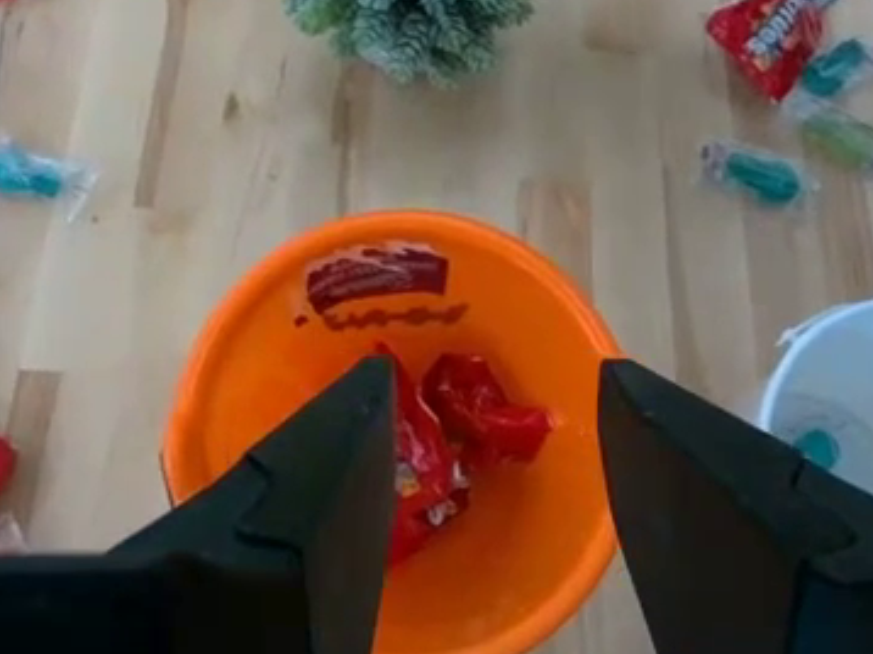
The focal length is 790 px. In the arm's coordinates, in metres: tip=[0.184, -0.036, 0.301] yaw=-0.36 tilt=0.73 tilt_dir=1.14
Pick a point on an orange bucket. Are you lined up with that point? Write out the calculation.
Orange bucket: at (484, 591)
Going straight down, the gripper lands at: (415, 517)
Error right in the picture ≈ 0.026 m
Error up in the picture ≈ -0.031 m
Picture right, in the arm's axes = (cos(yaw), sin(yaw)) = (cos(-0.36), sin(-0.36)) = (0.936, -0.352)
Picture up, in the arm's axes = (-sin(yaw), cos(yaw)) = (0.352, 0.936)
Move = error right · picture right + error up · picture up = 0.026 · (0.936, -0.352) + (-0.031) · (0.352, 0.936) = (0.013, -0.038) m
New position = tip + move = (0.184, -0.036) + (0.013, -0.038) = (0.197, -0.074) m
Distance to move = √(0.013² + (-0.038)²) = 0.040 m
Lined up (within 0.02 m)? 0.040 ≥ 0.02, so no
